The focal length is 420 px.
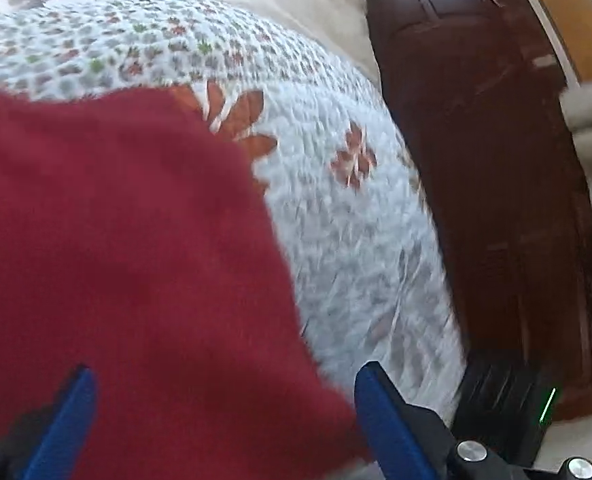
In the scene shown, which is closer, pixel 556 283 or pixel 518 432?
pixel 518 432

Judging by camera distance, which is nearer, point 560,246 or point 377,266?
point 377,266

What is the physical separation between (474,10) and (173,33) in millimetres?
840

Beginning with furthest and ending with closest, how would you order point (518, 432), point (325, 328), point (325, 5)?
point (325, 5) → point (325, 328) → point (518, 432)

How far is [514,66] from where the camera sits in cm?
83.0

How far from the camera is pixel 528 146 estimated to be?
84.1 cm

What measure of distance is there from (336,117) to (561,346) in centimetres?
81.1

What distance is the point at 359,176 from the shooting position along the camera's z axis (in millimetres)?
474

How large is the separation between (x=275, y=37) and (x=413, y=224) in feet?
0.953

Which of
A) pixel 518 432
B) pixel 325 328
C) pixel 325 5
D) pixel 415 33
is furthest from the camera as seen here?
pixel 415 33

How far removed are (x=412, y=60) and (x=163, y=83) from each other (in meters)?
0.779

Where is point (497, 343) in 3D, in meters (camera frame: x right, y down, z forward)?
(0.502, 0.243, 0.917)

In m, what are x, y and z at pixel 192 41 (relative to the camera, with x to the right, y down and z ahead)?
(-0.091, -0.188, 0.354)

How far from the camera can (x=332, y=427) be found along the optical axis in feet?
0.829

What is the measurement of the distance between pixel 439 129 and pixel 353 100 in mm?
506

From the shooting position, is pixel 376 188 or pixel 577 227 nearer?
pixel 376 188

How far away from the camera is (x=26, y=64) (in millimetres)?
283

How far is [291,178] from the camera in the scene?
0.415m

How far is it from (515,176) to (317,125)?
643 millimetres

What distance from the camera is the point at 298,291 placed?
0.428 m

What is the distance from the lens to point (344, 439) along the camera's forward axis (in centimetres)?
25.4

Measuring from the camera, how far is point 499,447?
0.748 feet

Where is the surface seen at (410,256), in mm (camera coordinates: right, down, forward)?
(148, 21, 525)
